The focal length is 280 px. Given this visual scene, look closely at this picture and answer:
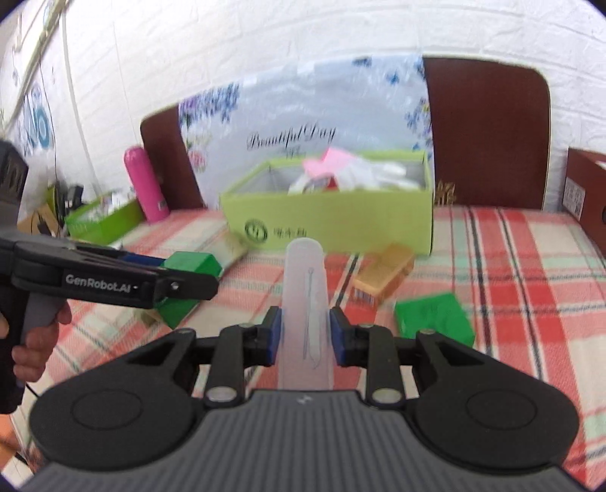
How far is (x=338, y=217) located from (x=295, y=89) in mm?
250

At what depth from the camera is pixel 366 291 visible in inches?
10.73

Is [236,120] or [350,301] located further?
[236,120]

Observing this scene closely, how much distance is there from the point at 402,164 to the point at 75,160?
3.721 ft

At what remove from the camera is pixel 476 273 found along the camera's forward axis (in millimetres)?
279

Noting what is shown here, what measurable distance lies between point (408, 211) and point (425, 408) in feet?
0.89

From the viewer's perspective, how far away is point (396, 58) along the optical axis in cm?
34.1

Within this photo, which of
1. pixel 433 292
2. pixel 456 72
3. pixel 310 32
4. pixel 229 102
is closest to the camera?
pixel 433 292

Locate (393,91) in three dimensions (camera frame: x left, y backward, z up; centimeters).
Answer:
(-13.5, -36.8, 23.6)

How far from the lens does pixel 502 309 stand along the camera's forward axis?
0.751 feet

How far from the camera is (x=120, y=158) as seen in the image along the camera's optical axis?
68.7 centimetres

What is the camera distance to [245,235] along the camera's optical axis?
1.316ft

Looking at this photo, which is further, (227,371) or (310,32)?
(310,32)

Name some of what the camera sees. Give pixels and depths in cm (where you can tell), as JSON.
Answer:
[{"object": "green box", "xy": [193, 265]}, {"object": "red plaid tablecloth", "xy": [530, 265], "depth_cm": 25.9}, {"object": "gold-orange box", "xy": [383, 276], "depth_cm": 27.9}, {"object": "dark brown headboard", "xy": [489, 133], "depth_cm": 34.1}, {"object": "pink bottle", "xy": [146, 186], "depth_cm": 59.1}]

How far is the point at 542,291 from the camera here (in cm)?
22.5

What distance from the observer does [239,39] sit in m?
0.41

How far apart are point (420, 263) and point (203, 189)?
488 millimetres

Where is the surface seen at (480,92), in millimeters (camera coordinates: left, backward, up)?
(-265, -315, 231)
